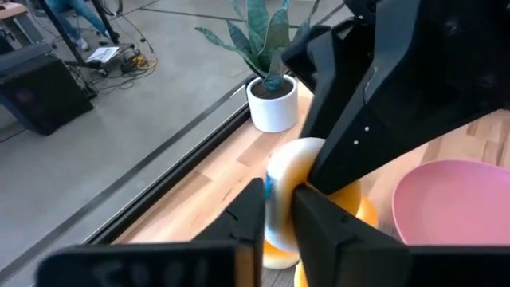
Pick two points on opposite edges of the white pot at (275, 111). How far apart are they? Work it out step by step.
True size ≈ 9.0 cm
Edges: (249, 106), (297, 102)
Size in pixels = sqrt((297 - 249)^2 + (106 - 102)^2) = 48 px
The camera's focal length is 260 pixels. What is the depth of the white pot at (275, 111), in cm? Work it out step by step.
Depth = focal length * true size / size in pixels = 260 * 9.0 / 48 = 48.8 cm
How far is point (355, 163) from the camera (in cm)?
10.0
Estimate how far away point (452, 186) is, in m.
0.348
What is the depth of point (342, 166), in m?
0.100
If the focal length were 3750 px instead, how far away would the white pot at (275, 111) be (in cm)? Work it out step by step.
Depth = focal length * true size / size in pixels = 3750 * 9.0 / 48 = 703.1 cm
